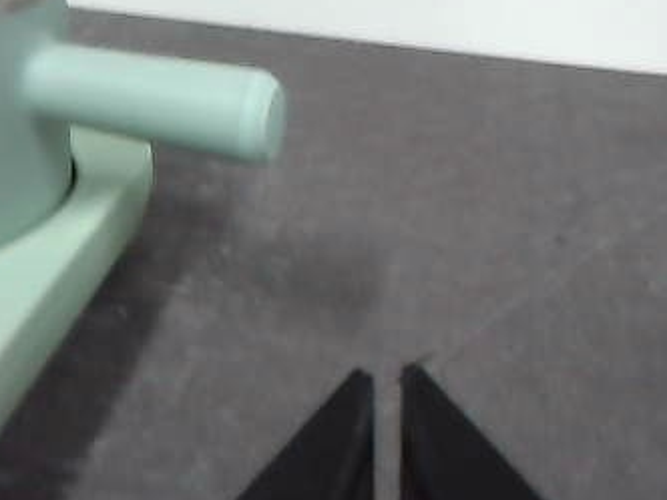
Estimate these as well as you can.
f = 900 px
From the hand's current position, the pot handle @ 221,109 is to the left.
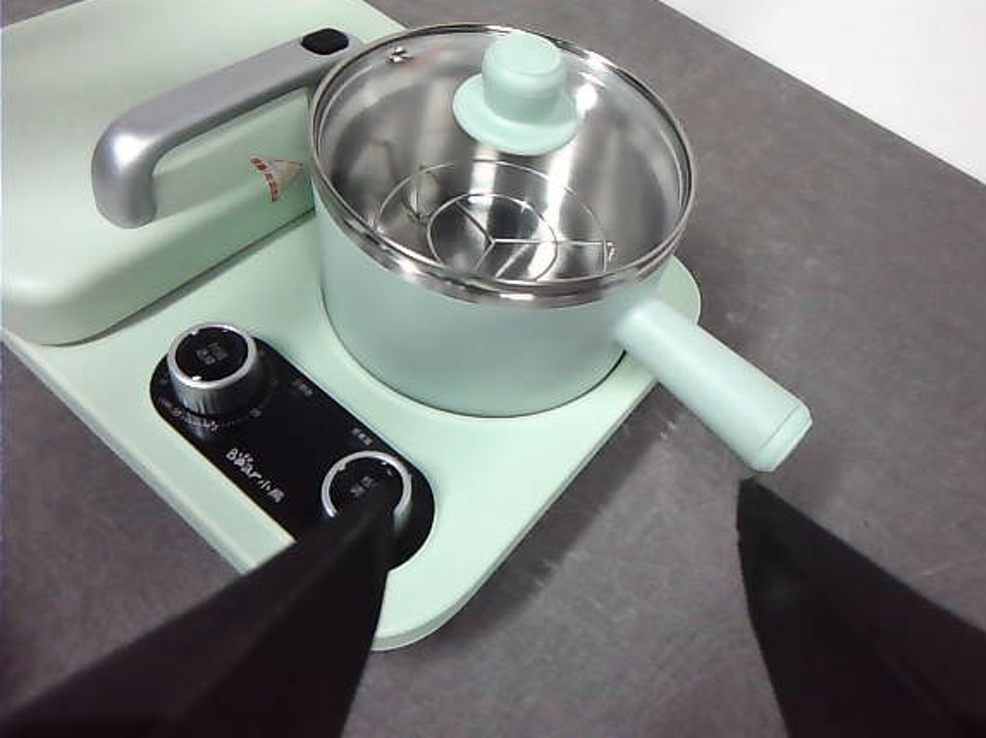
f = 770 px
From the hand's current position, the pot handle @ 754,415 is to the right.
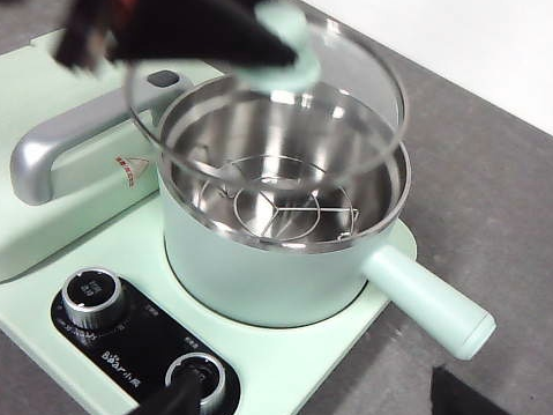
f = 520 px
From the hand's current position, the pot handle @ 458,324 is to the right.
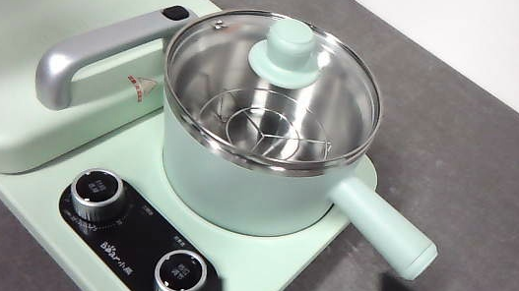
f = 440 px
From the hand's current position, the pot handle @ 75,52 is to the left.
